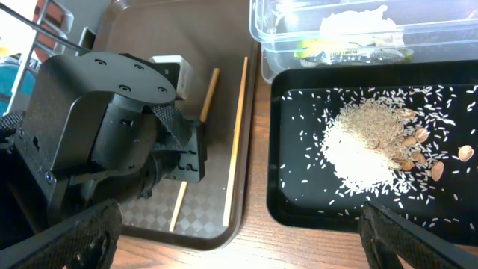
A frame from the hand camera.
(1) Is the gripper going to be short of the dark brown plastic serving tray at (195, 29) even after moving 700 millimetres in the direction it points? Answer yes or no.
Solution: no
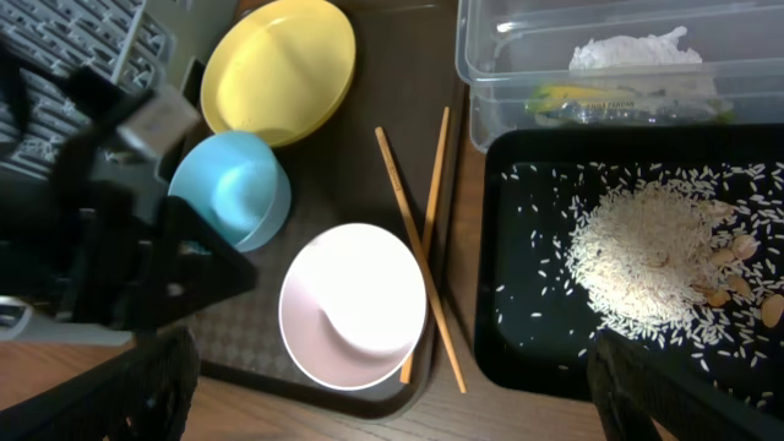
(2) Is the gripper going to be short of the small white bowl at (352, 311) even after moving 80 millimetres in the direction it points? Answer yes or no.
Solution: yes
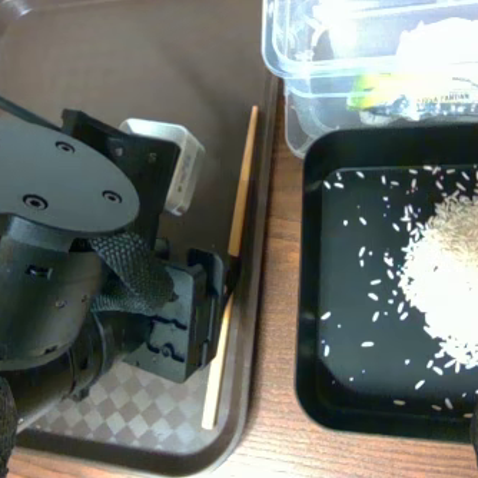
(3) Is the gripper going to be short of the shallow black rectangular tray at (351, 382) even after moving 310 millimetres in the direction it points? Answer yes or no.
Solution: no
